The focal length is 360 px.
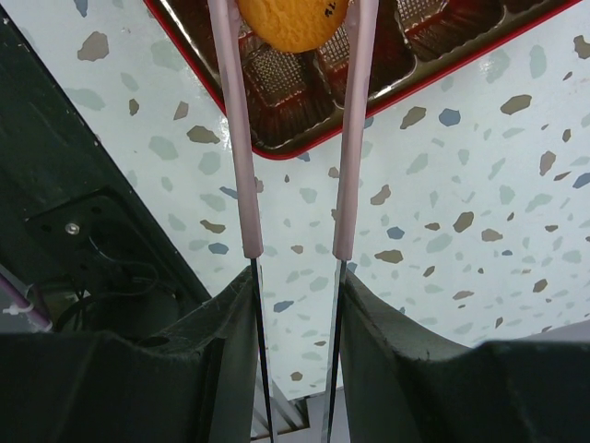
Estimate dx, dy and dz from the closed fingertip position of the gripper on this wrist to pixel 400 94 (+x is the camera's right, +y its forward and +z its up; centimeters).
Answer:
(4.9, 2.5, 8.2)

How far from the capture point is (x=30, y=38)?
0.632 feet

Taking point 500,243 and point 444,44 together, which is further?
point 500,243

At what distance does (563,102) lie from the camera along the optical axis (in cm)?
24.5

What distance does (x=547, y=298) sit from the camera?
376mm

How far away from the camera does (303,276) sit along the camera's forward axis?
1.051ft

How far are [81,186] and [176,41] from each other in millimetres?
143

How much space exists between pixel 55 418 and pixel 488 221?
1.073ft

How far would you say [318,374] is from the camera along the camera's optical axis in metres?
0.418

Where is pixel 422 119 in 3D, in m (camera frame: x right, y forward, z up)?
(0.081, 0.243, 0.072)

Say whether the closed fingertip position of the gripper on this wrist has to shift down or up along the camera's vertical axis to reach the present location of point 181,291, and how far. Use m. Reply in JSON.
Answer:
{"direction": "down", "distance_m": 0.037}

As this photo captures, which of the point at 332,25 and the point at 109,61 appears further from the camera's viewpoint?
the point at 109,61

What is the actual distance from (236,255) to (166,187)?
0.079 metres

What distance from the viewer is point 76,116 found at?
0.714 feet

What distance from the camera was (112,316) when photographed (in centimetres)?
25.0

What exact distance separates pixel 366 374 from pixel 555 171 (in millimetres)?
279

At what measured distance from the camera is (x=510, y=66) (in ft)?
0.746

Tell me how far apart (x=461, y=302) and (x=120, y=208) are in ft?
1.058

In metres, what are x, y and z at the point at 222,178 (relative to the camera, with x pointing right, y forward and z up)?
(-0.056, 0.255, 0.034)

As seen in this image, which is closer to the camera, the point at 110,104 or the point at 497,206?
the point at 110,104

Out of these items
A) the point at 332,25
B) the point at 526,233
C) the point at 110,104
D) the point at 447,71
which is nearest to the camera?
the point at 332,25

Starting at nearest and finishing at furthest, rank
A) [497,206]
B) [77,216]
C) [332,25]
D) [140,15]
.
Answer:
[332,25]
[140,15]
[77,216]
[497,206]

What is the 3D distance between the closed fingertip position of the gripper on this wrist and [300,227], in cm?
14.0

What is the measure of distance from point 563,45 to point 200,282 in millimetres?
311

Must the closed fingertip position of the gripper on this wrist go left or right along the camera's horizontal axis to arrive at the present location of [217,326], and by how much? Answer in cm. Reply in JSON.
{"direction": "left", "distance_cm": 1.8}

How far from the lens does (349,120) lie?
11.6cm

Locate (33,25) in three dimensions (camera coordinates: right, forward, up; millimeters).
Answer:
(-142, 189, 106)
